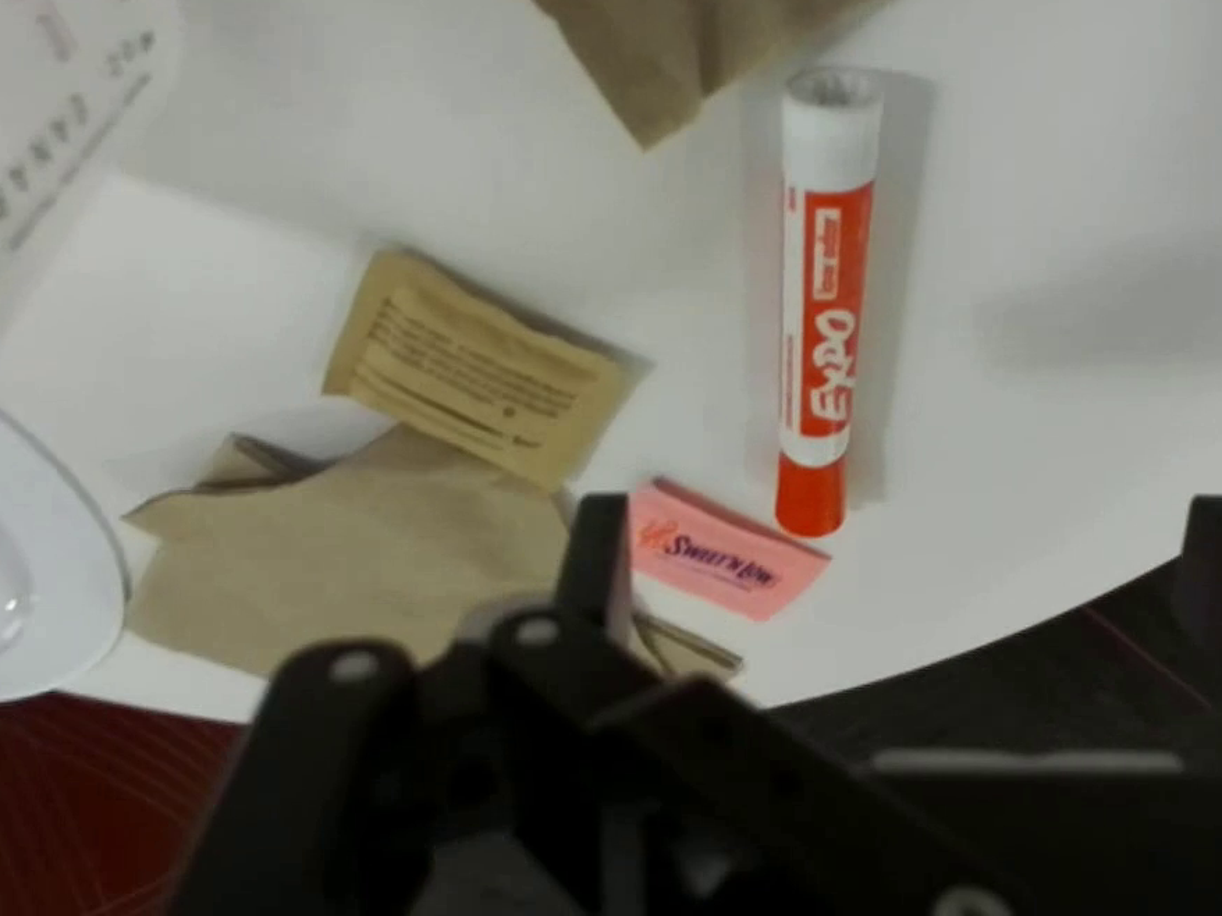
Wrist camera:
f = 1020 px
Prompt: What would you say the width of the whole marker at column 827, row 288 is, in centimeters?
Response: About 1.8cm

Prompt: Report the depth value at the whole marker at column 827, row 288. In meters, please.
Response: About 0.211m

